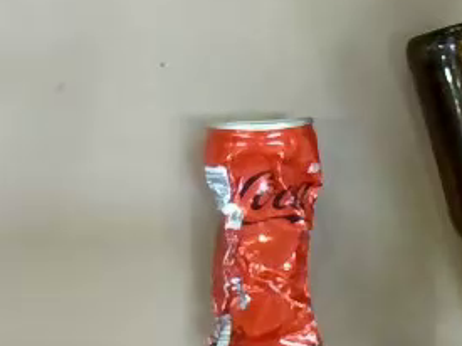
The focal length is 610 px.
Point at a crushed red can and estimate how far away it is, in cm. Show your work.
Location: (261, 163)
Opposite edges: (216, 252), (308, 249)
Apparent size = √((308 − 216)² + (252 − 249)²) = 92 px
Actual size ≈ 3.6 cm
Distance from the camera = focal length × actual size ÷ apparent size = 610 × 3.6 ÷ 92 = 23.9 cm
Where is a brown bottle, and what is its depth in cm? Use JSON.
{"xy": [459, 62], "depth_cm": 22.9}
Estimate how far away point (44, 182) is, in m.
0.240
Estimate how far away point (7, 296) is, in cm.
24.4
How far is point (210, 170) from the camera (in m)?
0.228
